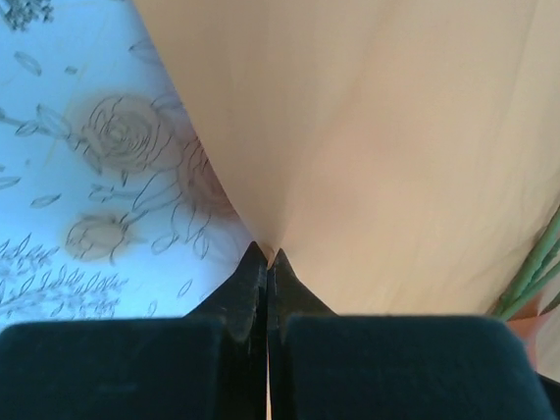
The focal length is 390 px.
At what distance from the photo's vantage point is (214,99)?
142 mm

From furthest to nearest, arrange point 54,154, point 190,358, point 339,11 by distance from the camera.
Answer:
point 339,11 → point 54,154 → point 190,358

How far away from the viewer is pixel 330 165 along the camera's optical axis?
0.17 m

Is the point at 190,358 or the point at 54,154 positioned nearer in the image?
the point at 190,358

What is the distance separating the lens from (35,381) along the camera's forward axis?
0.03m

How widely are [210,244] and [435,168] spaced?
0.13 m

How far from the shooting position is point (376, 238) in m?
0.21

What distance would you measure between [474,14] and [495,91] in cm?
4.5

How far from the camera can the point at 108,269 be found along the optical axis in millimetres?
144

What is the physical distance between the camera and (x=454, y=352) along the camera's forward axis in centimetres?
3.2

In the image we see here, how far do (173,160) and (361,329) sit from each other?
4.77 inches

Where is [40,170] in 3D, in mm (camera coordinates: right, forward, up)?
(-79, 122, 13)

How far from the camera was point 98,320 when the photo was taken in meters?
0.03

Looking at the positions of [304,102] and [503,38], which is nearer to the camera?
[304,102]

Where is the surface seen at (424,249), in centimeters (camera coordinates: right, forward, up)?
(8.4, 22.7, -2.3)

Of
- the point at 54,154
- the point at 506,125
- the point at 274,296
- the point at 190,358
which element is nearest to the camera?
the point at 190,358

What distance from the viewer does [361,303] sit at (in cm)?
21.7

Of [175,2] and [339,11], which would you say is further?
[339,11]

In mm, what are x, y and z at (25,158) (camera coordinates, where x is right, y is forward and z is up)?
(-82, 119, 17)

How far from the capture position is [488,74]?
0.658 ft

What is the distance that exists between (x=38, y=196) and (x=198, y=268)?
67mm

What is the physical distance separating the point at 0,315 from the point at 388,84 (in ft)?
0.59

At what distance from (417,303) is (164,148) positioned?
185 mm
